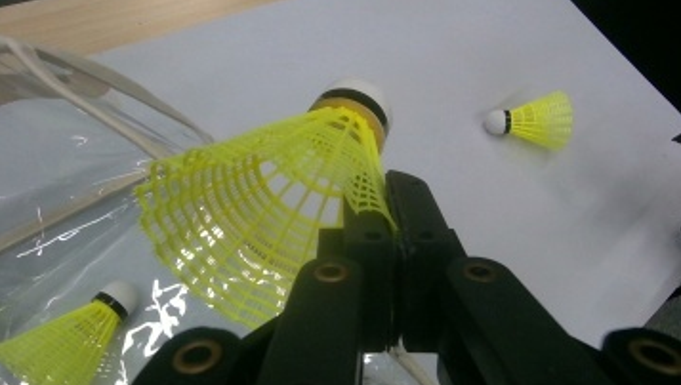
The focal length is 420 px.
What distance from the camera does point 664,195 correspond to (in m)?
0.485

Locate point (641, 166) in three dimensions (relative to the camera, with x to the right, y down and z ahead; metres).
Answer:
(0.364, -0.031, 0.494)

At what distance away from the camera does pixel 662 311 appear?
49.76 inches

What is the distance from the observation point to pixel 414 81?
18.31 inches

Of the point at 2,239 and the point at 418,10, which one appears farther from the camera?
the point at 418,10

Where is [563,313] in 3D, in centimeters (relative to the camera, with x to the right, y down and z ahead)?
(21.4, 11.6, 39.8)

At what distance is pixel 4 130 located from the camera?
33.9 cm

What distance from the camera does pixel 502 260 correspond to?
1.325 feet

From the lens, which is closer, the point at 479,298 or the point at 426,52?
the point at 479,298

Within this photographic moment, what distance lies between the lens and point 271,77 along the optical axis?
0.421 meters

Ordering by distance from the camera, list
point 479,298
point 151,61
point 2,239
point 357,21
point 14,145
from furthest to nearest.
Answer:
point 357,21 → point 151,61 → point 14,145 → point 2,239 → point 479,298

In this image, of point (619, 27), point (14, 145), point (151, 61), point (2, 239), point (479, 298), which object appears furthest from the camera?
point (619, 27)

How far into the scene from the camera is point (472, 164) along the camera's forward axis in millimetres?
439

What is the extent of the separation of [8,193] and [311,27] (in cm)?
32.3

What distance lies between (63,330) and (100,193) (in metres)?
0.110

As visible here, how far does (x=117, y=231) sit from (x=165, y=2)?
26.9cm

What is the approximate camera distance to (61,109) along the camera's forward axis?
0.356m

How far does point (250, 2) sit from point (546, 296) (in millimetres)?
450

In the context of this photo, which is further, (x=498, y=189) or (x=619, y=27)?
(x=619, y=27)

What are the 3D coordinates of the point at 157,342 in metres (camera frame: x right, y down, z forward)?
(-0.134, 0.109, 0.304)

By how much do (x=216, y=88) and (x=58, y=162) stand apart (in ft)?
0.490

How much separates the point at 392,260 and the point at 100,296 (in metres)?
0.281

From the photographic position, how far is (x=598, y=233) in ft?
1.452
